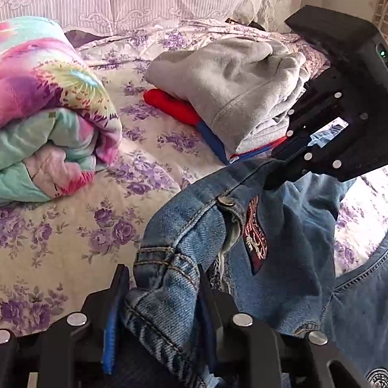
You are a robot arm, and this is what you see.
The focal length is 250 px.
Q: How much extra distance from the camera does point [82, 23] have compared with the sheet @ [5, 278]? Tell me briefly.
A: Point [82, 23] is farther by 0.304 m.
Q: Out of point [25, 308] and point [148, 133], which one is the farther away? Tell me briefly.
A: Probably point [148, 133].
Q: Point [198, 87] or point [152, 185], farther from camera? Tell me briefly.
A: Point [198, 87] is further.
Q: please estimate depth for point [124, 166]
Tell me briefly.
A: 0.258 m or so.
